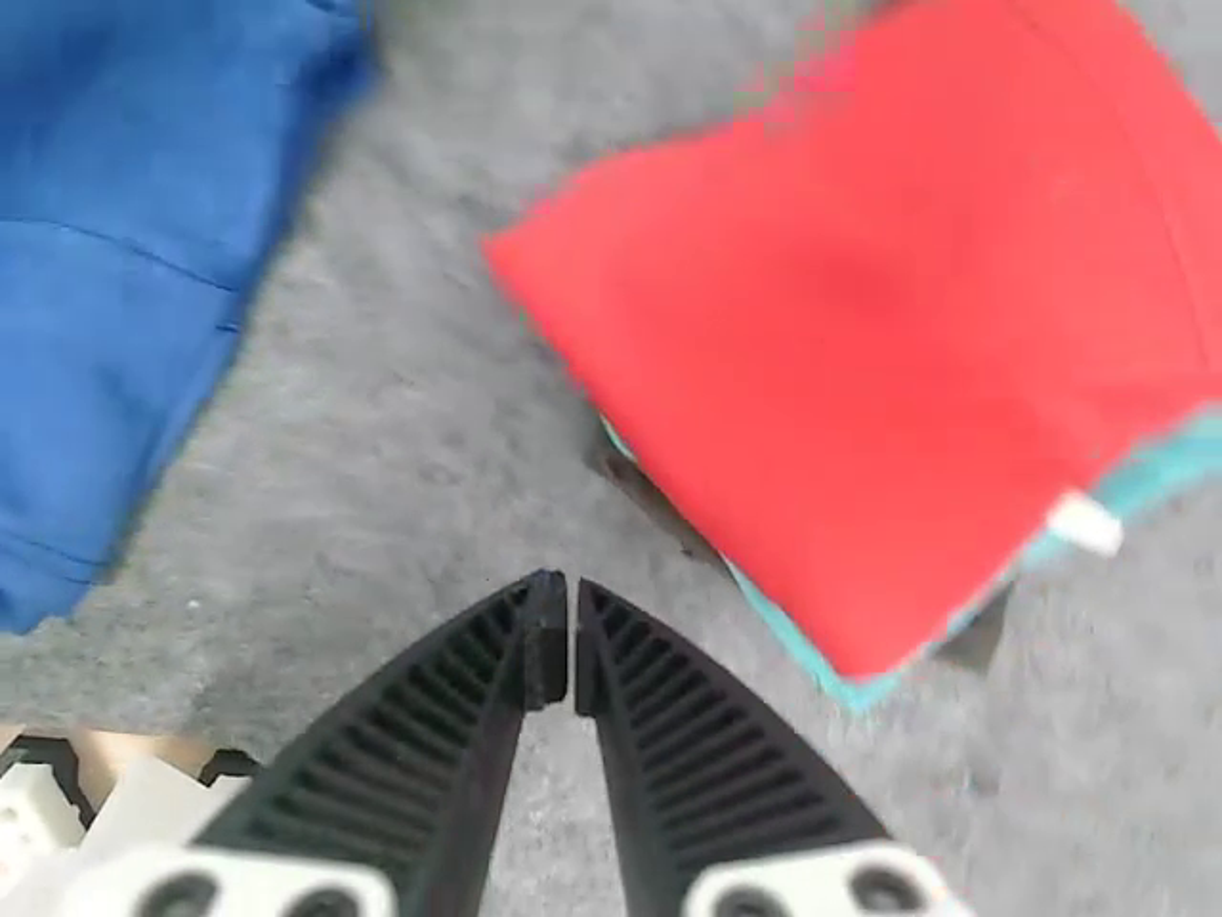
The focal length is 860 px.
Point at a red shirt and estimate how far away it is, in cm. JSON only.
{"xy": [898, 325], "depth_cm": 22.2}
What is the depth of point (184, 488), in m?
0.245
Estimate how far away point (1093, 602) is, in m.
0.318
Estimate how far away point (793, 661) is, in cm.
29.8
